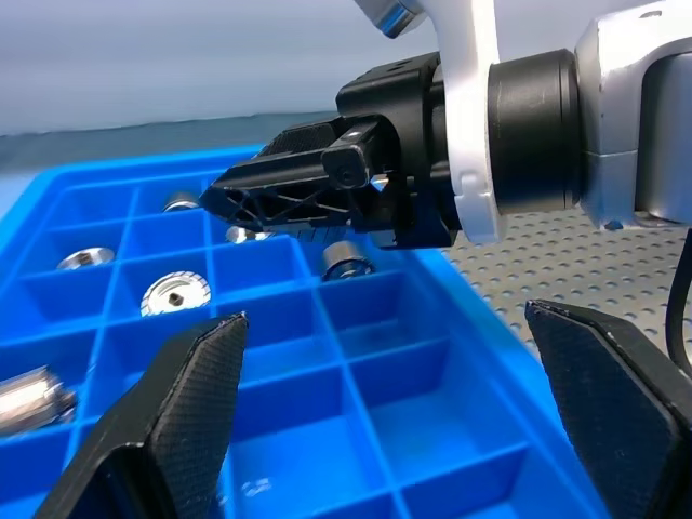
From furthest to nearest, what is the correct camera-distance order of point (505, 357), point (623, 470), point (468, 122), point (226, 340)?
point (505, 357), point (468, 122), point (226, 340), point (623, 470)

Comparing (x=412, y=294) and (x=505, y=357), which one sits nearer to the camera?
(x=505, y=357)

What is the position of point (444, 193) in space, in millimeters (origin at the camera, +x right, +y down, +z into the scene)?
(31, -21, 134)

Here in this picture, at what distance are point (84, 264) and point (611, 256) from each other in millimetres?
369

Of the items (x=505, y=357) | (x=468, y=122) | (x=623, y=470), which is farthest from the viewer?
(x=505, y=357)

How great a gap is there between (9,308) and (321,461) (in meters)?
0.17

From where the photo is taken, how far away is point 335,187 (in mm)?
134

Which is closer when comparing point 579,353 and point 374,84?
point 579,353

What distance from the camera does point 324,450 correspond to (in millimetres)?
189

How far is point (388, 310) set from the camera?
0.25 metres

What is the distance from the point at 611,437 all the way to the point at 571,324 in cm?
2.2

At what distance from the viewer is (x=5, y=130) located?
0.50m

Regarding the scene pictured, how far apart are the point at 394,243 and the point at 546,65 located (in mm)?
74

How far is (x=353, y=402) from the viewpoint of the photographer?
0.574ft

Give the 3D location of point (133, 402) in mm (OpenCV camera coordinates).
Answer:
(-33, 22, 66)

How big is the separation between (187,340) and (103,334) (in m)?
0.14

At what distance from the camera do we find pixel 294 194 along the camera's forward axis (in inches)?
6.02

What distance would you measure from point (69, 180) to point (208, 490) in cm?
28.8

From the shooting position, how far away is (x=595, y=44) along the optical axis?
0.361ft

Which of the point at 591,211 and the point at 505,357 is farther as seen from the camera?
the point at 505,357

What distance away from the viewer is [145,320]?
199mm

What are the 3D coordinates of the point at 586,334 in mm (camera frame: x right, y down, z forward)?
(46, 14, 80)

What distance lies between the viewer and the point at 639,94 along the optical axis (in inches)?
4.12
